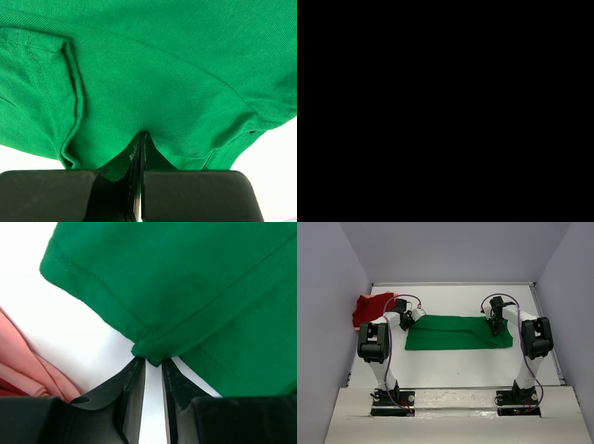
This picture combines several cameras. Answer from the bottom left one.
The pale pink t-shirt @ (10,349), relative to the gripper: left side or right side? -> left
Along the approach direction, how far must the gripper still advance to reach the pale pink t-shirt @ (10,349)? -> about 0.022 m
